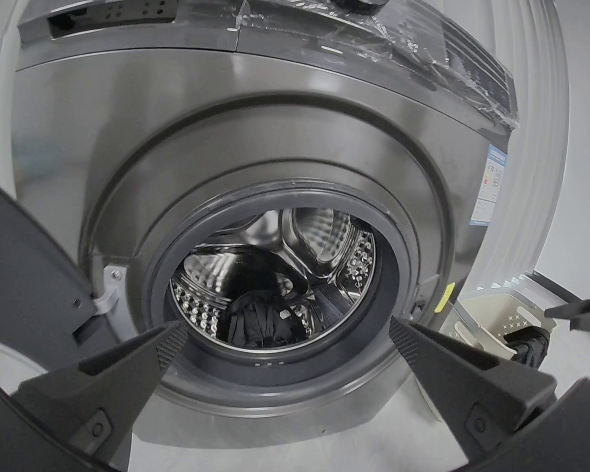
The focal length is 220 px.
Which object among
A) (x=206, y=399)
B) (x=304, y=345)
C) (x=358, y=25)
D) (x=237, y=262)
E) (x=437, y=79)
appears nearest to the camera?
(x=358, y=25)

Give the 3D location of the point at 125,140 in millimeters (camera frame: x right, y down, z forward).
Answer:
(-126, -68, 123)

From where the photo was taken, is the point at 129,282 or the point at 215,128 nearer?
the point at 215,128

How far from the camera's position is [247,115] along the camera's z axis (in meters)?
0.144

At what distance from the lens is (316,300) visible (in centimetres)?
58.2

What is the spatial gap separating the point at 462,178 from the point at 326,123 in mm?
181

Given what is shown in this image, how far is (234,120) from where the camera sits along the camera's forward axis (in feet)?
0.471

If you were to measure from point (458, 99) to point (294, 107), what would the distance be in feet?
0.587

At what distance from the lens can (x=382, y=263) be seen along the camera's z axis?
0.301m

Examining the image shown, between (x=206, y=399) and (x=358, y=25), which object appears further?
(x=206, y=399)

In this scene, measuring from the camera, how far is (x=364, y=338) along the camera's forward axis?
0.318 meters

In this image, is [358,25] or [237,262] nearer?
[358,25]

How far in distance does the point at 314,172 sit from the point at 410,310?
25.6cm

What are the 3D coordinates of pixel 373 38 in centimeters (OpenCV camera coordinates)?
(6.4, -15.2, 12.3)

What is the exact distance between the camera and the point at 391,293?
280mm

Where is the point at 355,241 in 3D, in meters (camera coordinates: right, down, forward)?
(0.163, 0.016, 0.575)

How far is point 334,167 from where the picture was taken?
0.593ft

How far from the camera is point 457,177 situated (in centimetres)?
20.8

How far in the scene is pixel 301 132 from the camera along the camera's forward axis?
16.0cm

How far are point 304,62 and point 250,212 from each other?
124 millimetres

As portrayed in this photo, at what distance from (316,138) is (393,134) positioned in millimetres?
74

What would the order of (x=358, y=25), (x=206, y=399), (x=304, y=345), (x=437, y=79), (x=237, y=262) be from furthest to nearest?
(x=237, y=262)
(x=304, y=345)
(x=206, y=399)
(x=437, y=79)
(x=358, y=25)

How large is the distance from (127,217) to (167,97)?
104 mm
